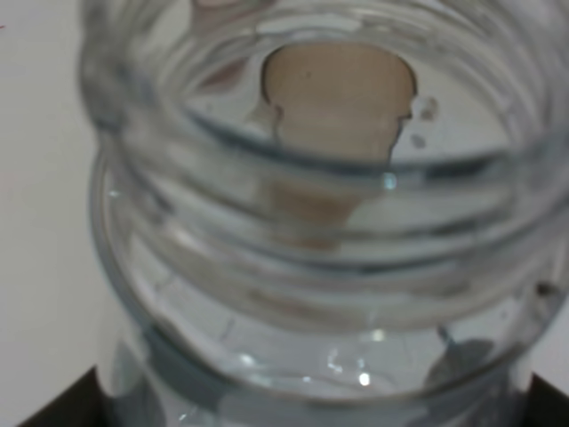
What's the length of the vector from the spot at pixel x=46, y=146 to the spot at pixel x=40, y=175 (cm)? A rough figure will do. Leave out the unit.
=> 2
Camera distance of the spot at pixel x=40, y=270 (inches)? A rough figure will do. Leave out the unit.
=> 11
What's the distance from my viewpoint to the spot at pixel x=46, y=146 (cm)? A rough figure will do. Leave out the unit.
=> 31
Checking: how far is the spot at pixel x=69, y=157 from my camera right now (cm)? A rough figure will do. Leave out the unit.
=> 31
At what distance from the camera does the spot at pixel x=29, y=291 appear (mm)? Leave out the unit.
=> 282
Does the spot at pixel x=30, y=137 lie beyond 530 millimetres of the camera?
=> no
